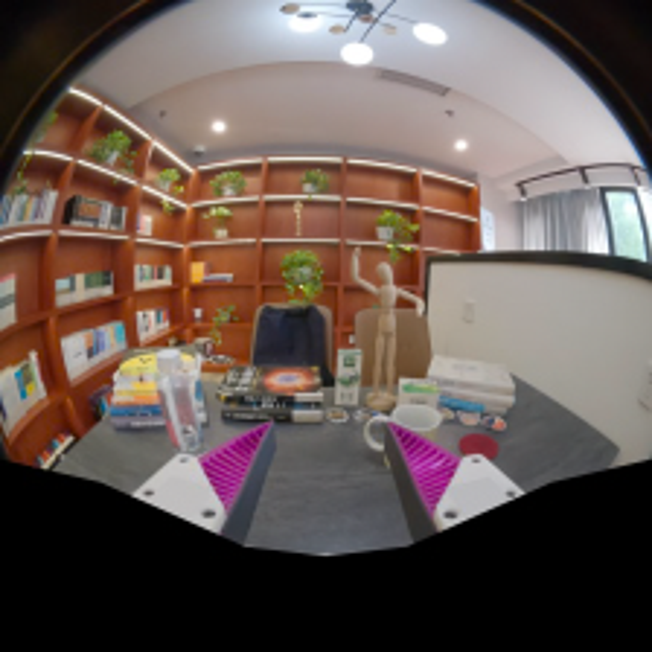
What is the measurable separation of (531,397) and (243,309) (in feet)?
8.479

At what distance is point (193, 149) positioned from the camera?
186.0cm

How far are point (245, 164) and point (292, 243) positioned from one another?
1012 mm

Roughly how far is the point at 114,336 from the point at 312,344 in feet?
5.095

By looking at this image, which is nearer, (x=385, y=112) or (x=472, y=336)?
(x=472, y=336)

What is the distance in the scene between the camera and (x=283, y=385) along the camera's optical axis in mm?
561

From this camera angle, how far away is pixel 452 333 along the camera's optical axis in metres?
1.161

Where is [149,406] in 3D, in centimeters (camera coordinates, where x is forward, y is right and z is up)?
(41.0, -36.8, -16.9)

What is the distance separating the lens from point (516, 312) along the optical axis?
0.702 m

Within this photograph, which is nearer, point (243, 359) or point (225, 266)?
point (225, 266)

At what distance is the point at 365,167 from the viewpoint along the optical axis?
7.429 ft

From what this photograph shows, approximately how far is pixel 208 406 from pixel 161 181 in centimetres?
229.6

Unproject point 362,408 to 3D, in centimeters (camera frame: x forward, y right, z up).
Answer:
(55.6, 7.9, -19.3)

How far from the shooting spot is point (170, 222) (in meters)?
2.188

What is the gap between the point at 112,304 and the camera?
1441 mm

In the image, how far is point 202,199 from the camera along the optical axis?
2.135 meters

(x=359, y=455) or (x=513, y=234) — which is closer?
(x=359, y=455)
